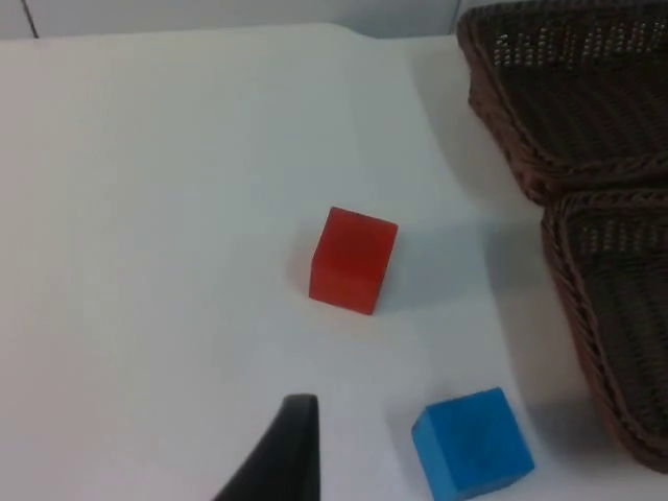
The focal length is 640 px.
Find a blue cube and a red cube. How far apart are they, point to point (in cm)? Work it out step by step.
Blue cube: pixel (474, 453), depth: about 36.3 cm
Red cube: pixel (351, 258), depth: about 42.7 cm
Offset in the image plane: about 13.0 cm
Depth offset = 42.7 - 36.3 = 6.4 cm
Total distance = sqrt(offset in the image plane^2 + depth offset^2) = sqrt(13.0^2 + 6.4^2) = 14.5 cm
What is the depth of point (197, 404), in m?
0.416
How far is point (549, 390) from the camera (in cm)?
44.2
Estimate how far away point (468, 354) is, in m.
0.452
